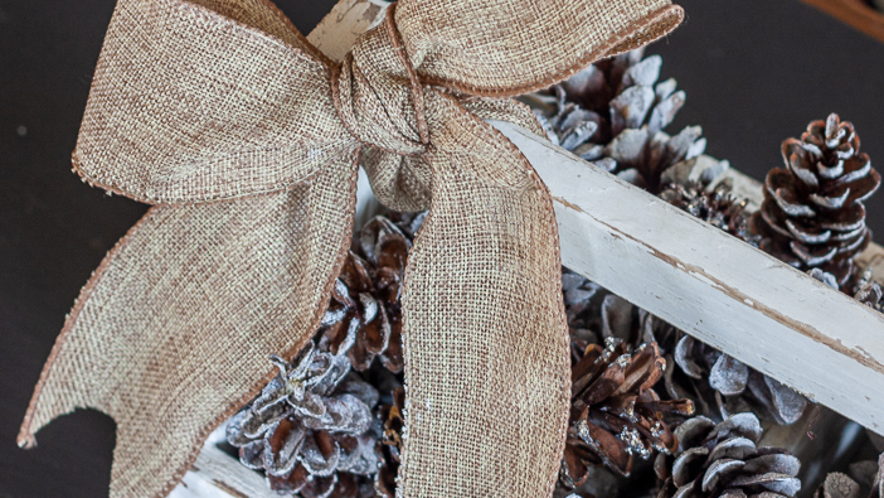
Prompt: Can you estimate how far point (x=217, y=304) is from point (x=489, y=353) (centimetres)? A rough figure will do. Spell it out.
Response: ten centimetres

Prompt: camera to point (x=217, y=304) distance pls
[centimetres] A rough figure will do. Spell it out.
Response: sixty centimetres

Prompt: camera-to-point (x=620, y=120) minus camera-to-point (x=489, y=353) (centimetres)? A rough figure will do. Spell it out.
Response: ten centimetres

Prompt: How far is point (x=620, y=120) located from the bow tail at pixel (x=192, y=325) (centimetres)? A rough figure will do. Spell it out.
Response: eighteen centimetres

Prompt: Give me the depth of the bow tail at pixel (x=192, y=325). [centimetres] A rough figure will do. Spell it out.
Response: sixty centimetres

